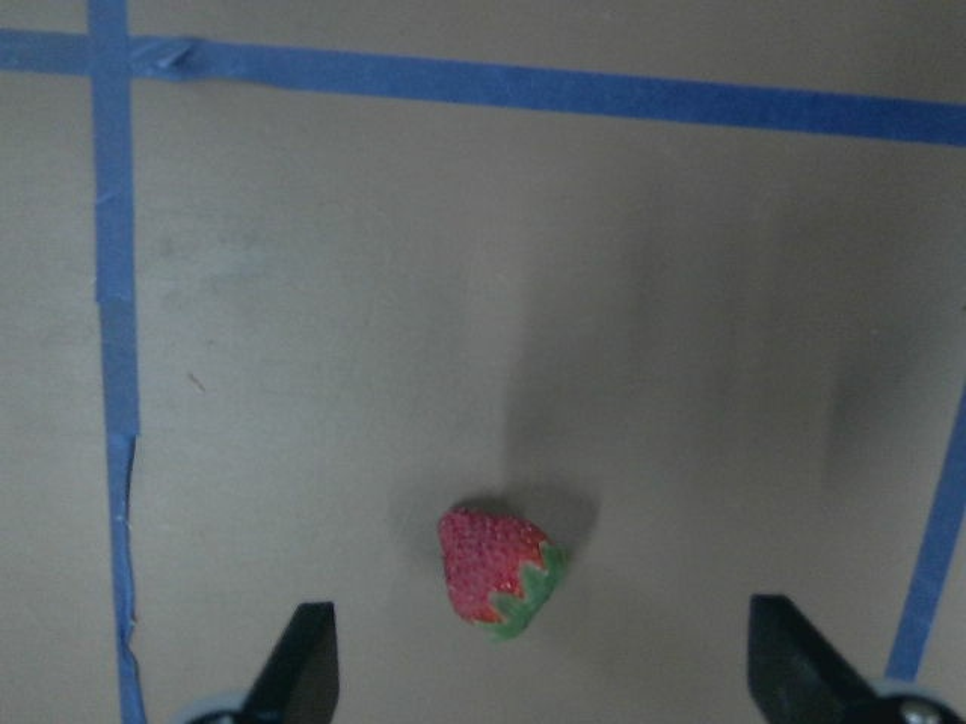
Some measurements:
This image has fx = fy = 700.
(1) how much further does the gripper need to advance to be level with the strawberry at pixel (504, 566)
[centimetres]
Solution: 1.9 centimetres
